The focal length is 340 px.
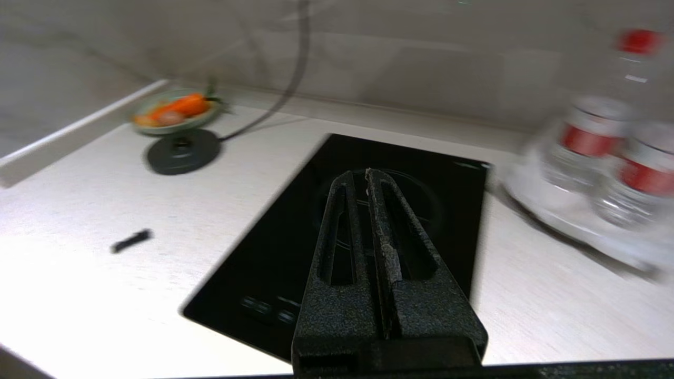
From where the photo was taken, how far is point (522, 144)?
1.978 feet

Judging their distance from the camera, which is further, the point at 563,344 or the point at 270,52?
the point at 270,52

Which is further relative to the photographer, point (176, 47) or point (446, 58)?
point (176, 47)

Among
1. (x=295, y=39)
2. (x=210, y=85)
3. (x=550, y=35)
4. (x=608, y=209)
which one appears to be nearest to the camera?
(x=608, y=209)

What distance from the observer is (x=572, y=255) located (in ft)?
1.434

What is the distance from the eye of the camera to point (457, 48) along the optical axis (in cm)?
56.2

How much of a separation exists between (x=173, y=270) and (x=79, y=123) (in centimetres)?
45.7

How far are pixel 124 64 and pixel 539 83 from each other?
32.58 inches

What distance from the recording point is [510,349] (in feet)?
1.144

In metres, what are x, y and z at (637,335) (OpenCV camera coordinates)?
(0.317, 0.150, 0.355)

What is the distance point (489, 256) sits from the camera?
1.444ft

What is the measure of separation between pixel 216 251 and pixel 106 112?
48.5 centimetres

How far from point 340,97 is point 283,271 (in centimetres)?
41.4

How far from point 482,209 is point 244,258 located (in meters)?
0.348

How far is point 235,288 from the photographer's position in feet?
1.354

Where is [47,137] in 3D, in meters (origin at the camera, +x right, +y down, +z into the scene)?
(-0.547, -0.105, 0.639)

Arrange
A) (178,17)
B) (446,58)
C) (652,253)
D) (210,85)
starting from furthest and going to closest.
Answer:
1. (210,85)
2. (178,17)
3. (446,58)
4. (652,253)

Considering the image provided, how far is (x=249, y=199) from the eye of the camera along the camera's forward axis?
544mm

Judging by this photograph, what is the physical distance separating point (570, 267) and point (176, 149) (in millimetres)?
655

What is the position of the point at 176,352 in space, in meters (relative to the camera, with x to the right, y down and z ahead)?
(-0.170, 0.169, 0.359)

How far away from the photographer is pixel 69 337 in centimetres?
37.7

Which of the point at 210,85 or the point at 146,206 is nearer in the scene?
the point at 146,206

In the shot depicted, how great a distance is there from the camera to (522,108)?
578mm
